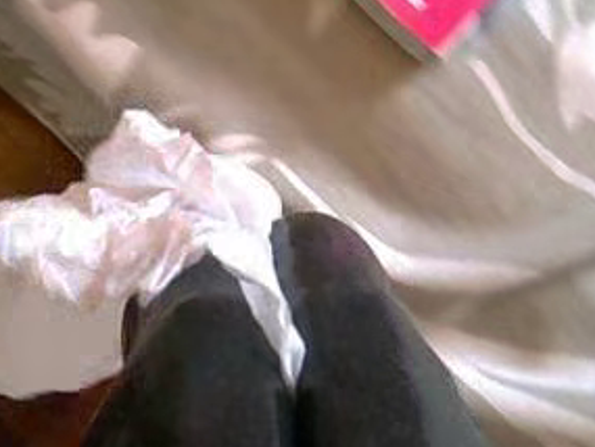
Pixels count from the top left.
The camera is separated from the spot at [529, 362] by 27 centimeters.
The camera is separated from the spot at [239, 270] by 8 centimeters.
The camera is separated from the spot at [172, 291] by 7 centimeters.
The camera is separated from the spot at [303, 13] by 24 centimeters.
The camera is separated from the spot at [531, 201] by 25 centimeters.
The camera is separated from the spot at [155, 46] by 26 centimeters.
